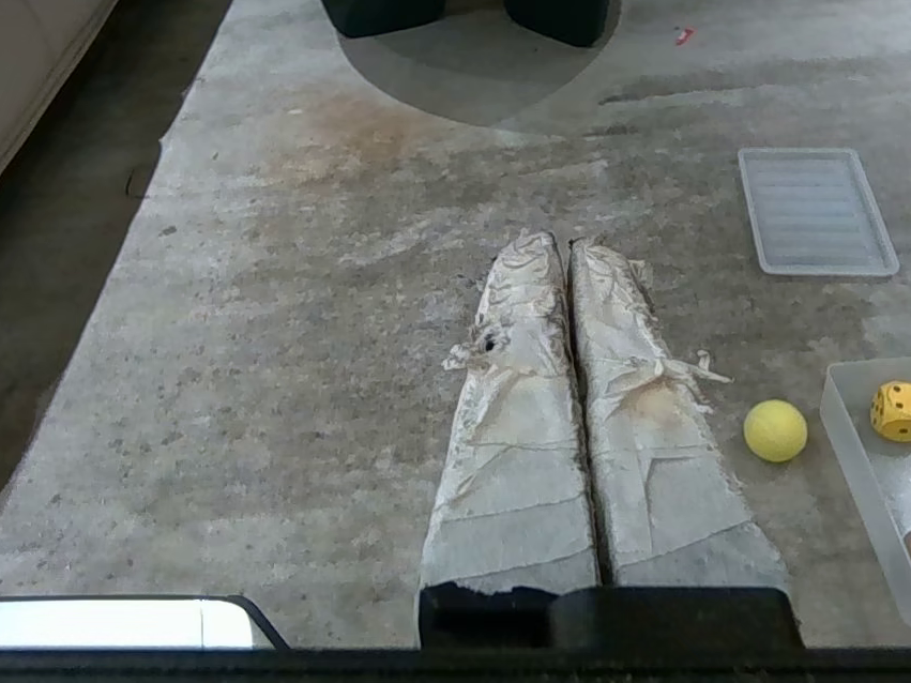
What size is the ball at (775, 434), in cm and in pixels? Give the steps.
Actual size ≈ 6.7 cm
Endpoints: (775, 399), (775, 461)
Size in the image = 461 - 399 = 62 px
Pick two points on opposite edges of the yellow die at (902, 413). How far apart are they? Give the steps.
Actual size ≈ 6.6 cm
Endpoints: (897, 440), (909, 382)
Size in the image = √((909 - 897)² + (440 - 382)²) = 59 px
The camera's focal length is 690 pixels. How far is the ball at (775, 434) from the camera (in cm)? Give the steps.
Distance = focal length × actual size / size in the image = 690 × 6.7 / 62 = 74.6 cm
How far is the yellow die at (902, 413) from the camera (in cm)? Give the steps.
Distance = focal length × actual size / size in the image = 690 × 6.6 / 59 = 77.2 cm
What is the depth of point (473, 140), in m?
1.21
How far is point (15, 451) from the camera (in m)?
0.87
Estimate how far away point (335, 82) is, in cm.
136.4
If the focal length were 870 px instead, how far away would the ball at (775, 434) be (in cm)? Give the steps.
Distance = focal length × actual size / size in the image = 870 × 6.7 / 62 = 94.0 cm
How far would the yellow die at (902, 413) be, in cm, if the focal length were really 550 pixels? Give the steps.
Distance = focal length × actual size / size in the image = 550 × 6.6 / 59 = 61.5 cm
